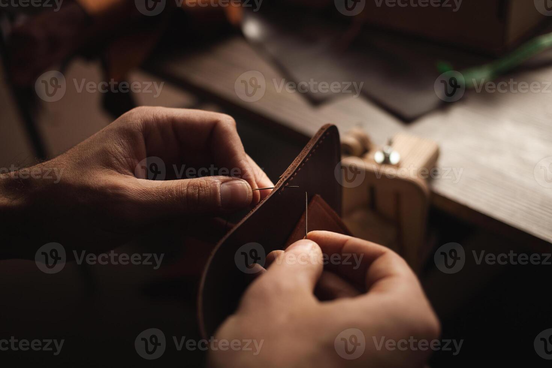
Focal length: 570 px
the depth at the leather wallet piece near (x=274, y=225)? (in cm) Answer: That's 31.3 cm.
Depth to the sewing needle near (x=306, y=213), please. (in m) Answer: Around 0.325 m.
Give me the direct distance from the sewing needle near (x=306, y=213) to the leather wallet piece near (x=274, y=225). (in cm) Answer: About 2.2 cm, straight-line.
